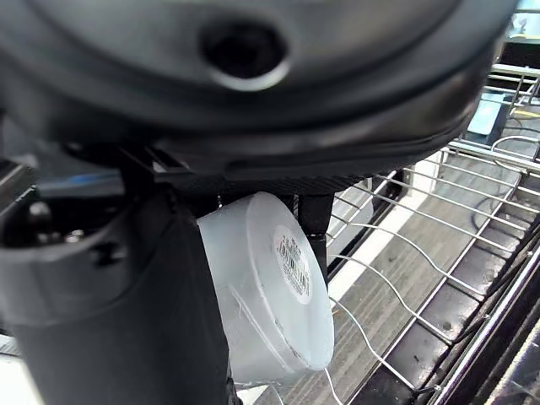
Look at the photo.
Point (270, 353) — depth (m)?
0.082 metres
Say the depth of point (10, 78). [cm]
4.5 centimetres
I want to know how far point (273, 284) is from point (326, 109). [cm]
5.6 centimetres
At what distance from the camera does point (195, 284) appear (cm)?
6.3 centimetres
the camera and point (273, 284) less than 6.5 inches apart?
yes
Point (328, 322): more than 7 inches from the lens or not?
no
